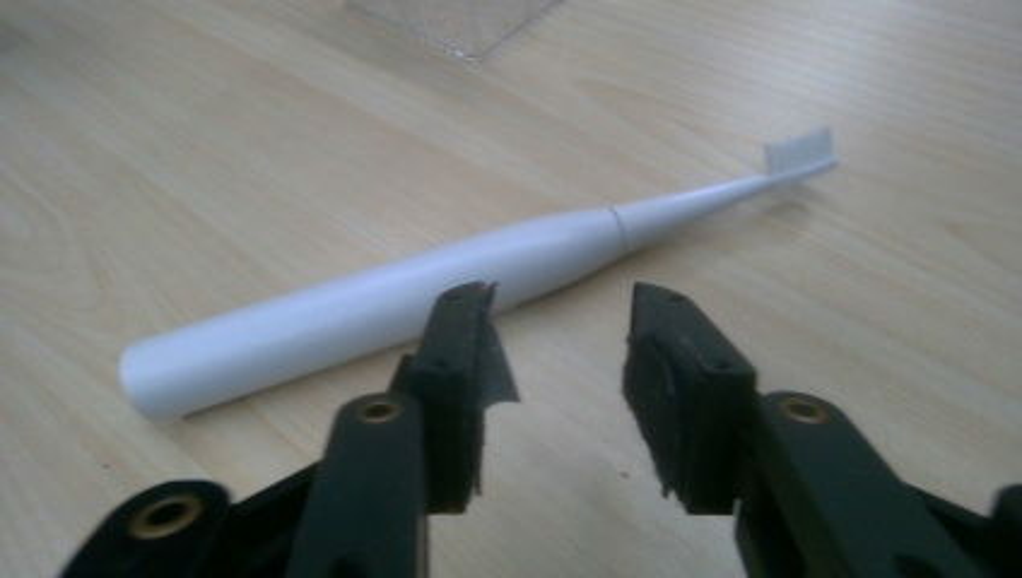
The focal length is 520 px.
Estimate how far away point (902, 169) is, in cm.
19.0
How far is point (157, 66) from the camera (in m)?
0.265
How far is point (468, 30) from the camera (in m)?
0.232
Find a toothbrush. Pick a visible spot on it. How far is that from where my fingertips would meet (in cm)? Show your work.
Where the fingertips would meet: at (551, 329), depth ≈ 11.2 cm
Toothbrush: at (203, 364), depth ≈ 14.8 cm
Ahead = object depth - fingertip depth = 14.8 - 11.2 = 3.6 cm
Right of the fingertips ≈ -9.6 cm
Down from the fingertips ≈ 1.3 cm
Total distance = √(ahead² + right² + down²) = √(3.6² + (-9.6)² + 1.3²) = 10.3 cm
